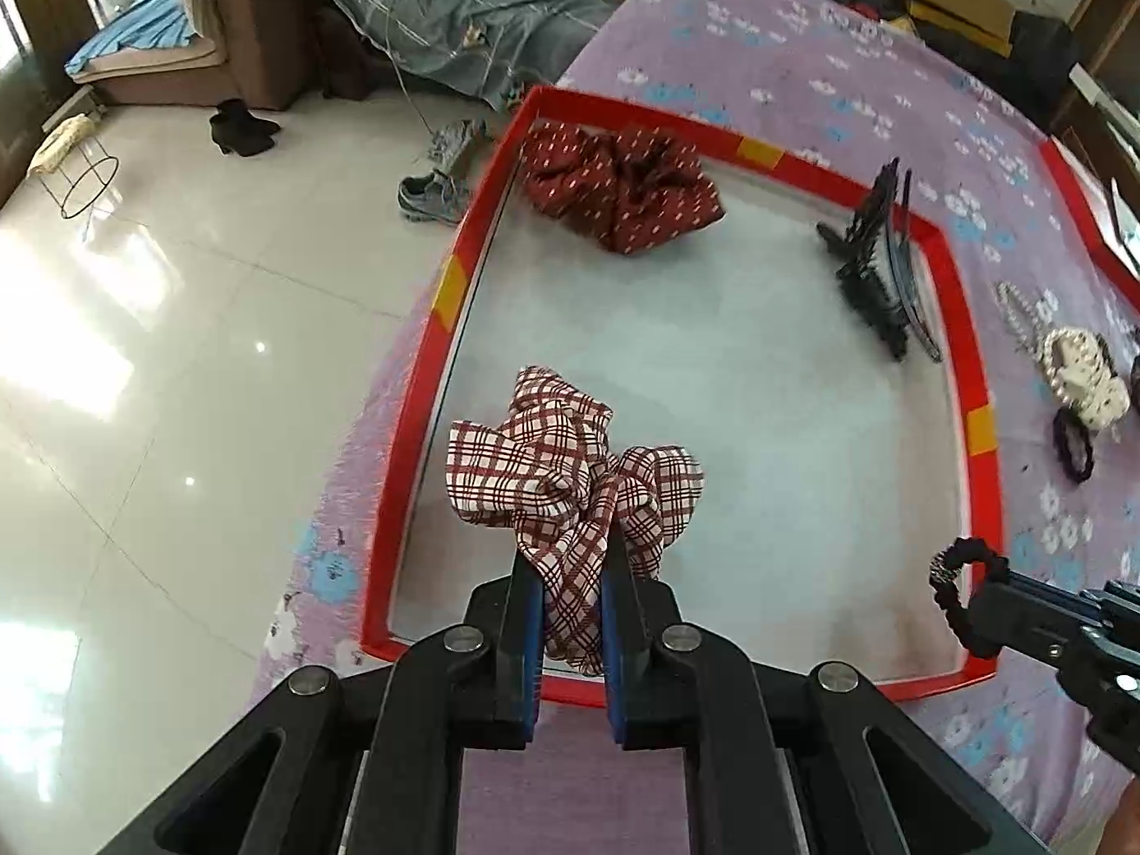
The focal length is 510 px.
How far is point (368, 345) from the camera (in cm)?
103.5
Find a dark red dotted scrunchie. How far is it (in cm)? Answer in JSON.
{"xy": [622, 186], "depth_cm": 20.1}
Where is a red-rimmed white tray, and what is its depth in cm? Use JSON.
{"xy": [976, 387], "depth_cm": 20.8}
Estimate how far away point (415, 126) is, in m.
1.301
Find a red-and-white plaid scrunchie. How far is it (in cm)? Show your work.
Position in the image: (569, 469)
Opposite edges: (447, 451), (656, 576)
Apparent span = √((656 − 447)² + (576 − 451)²) = 244 px
True span ≈ 5.7 cm
Distance = focal length × true span / apparent span = 510 × 5.7 / 244 = 11.9 cm
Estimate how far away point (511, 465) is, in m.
0.110
